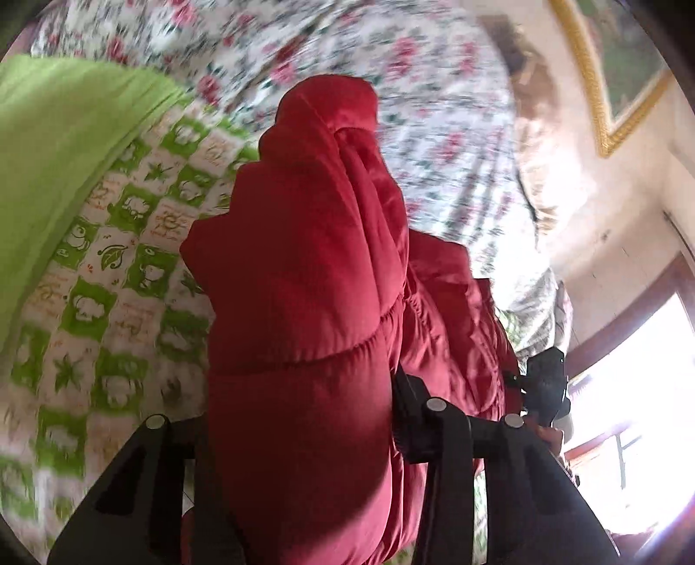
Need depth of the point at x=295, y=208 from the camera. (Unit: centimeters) 8.8 centimeters.
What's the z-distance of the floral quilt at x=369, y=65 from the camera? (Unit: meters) 0.212 meters.
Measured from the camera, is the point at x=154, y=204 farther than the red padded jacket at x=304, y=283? Yes.
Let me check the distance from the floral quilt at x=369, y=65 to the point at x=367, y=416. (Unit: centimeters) 30.5 centimeters.
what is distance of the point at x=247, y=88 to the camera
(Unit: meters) 0.219 meters.
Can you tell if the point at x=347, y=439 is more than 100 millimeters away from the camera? No.
